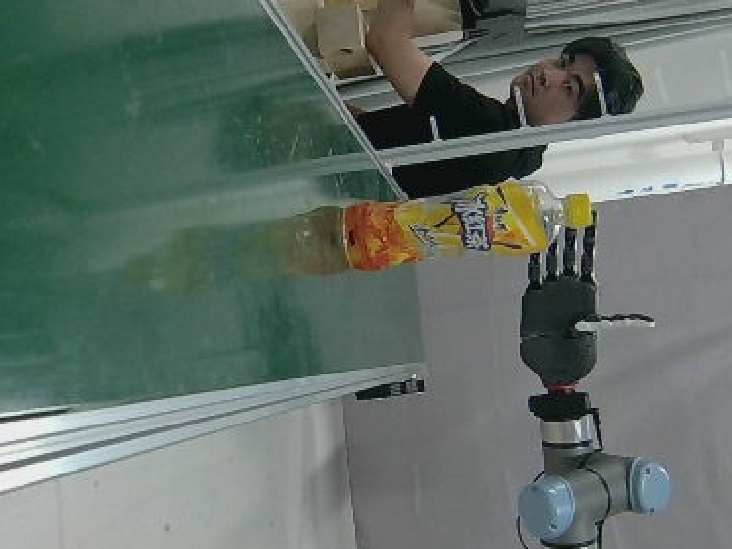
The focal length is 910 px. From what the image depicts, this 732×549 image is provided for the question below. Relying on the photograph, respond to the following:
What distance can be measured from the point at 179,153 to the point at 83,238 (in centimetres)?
11.3

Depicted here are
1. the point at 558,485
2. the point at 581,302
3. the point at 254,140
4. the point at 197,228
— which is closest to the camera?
the point at 197,228

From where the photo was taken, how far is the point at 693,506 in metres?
1.65

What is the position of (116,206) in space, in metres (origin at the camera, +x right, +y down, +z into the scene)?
(-0.088, -0.024, 0.315)

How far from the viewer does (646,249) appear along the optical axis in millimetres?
1700

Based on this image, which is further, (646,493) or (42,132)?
(646,493)

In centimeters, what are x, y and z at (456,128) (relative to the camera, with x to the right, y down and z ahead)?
(18.1, -29.7, 186.8)

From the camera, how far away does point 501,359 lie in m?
1.72

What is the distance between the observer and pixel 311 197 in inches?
27.38

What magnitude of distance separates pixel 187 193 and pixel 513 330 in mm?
1379

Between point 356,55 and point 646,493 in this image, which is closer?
point 646,493

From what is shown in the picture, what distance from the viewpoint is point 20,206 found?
0.806 feet

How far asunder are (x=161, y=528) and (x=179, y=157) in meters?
0.54

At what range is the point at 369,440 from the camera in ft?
5.75

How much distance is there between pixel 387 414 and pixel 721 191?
0.73m

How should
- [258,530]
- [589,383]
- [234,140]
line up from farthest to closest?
1. [589,383]
2. [258,530]
3. [234,140]

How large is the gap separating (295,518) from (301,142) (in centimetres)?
77.6

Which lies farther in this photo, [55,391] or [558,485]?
[558,485]

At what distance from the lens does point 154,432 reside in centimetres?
32.8

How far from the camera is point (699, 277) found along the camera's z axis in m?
1.68

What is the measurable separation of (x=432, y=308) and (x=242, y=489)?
747 mm

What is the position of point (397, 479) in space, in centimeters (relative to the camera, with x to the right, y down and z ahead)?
(5.8, 39.0, 173.6)

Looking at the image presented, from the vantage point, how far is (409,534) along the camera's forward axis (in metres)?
1.73
